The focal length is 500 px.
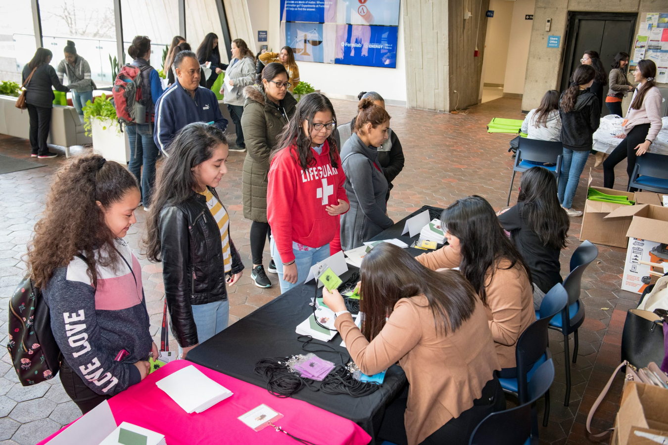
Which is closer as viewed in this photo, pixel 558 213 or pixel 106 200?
pixel 106 200

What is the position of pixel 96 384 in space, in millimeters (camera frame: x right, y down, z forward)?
(-801, 546, 1672)

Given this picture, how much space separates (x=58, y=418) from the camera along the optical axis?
260 cm

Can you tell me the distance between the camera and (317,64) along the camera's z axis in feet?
46.0

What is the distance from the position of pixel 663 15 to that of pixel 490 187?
6506mm

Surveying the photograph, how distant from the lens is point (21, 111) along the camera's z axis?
24.8ft

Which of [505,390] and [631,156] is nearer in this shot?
[505,390]

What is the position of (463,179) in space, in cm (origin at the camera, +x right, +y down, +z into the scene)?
(187, -62, 715)

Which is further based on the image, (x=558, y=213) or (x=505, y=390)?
(x=558, y=213)

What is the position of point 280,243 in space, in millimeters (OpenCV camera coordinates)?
(-288, 110, 2660)

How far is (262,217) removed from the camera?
376 centimetres

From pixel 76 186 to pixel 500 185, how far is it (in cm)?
626

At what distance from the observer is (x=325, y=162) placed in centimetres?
280

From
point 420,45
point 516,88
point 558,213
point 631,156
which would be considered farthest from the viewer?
point 516,88

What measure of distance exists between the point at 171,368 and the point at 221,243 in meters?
0.61

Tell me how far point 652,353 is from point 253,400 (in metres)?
1.99

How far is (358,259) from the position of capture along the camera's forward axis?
2.90 metres

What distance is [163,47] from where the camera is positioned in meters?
12.4

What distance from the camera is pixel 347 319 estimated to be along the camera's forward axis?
197cm

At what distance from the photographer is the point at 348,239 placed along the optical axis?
358 centimetres

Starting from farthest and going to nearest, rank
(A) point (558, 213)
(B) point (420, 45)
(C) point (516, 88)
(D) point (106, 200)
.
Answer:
(C) point (516, 88) > (B) point (420, 45) > (A) point (558, 213) > (D) point (106, 200)

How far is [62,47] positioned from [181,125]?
24.9 ft

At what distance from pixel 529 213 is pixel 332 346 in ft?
5.17
